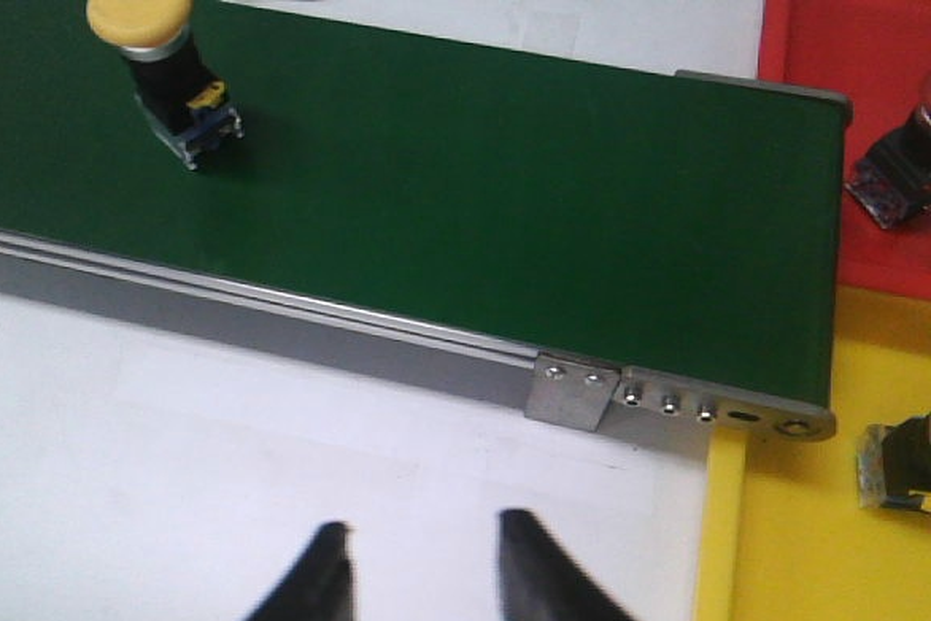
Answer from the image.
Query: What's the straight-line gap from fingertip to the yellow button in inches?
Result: 9.5
